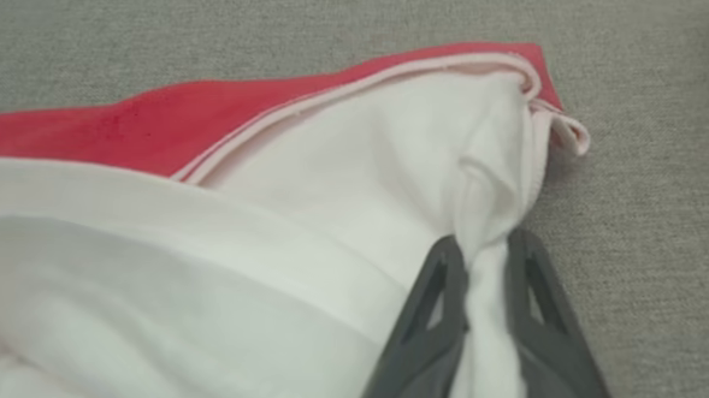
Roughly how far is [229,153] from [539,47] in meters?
0.101

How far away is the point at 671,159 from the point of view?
146 millimetres

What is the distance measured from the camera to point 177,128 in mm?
168

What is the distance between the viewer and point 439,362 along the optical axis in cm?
7.5

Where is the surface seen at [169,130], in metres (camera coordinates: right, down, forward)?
(-0.048, -0.018, 0.169)

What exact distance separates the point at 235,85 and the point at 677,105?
0.419 feet

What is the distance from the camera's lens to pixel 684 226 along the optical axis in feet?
0.434

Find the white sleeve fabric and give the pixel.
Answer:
[382, 200]

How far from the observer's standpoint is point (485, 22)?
20.0 cm

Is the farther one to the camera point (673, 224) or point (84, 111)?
point (84, 111)

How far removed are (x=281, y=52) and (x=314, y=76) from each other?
0.033m

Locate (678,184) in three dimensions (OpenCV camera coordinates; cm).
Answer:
(8.3, -0.4, 14.1)

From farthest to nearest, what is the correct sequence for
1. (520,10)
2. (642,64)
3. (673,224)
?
(520,10)
(642,64)
(673,224)

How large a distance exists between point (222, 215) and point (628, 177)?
0.327ft

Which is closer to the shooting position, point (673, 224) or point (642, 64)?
point (673, 224)

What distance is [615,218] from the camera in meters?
0.137

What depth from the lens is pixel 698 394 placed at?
10.8 centimetres

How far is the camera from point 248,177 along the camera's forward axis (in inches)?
5.55
